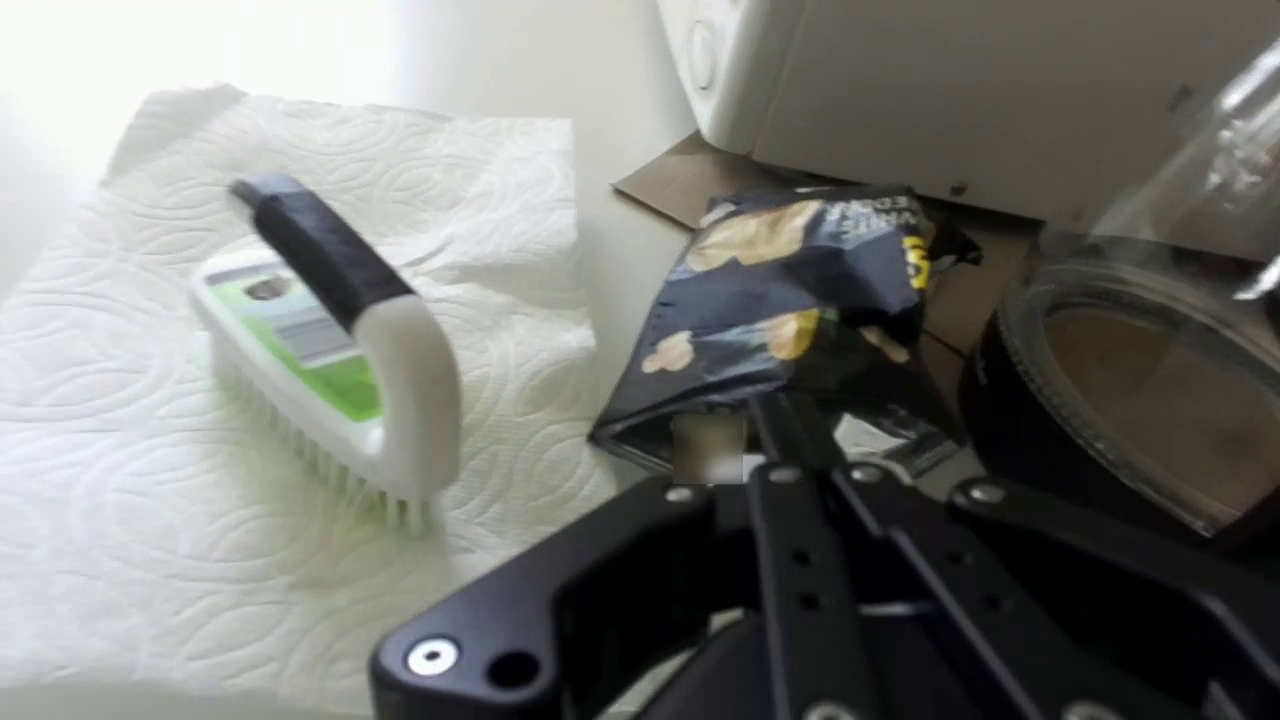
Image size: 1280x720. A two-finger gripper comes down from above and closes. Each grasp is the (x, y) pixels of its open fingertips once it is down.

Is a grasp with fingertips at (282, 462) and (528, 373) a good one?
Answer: Yes

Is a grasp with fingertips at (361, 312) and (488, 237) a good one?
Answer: No

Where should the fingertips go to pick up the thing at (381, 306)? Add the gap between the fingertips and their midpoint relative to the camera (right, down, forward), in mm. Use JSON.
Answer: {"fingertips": [[221, 361], [465, 321]], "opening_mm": 62, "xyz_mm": [-79, -6, 197]}

